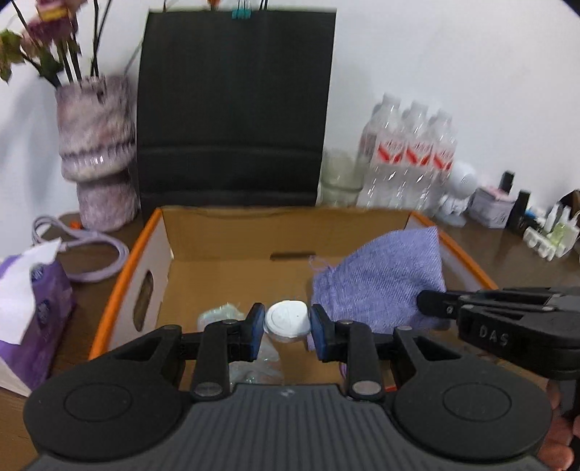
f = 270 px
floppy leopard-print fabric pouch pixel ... No floppy leopard-print fabric pouch in this image.
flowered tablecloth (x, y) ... No flowered tablecloth in view.
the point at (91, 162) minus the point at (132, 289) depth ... 0.100 m.
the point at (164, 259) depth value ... 0.282 m.
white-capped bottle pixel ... (287, 319)
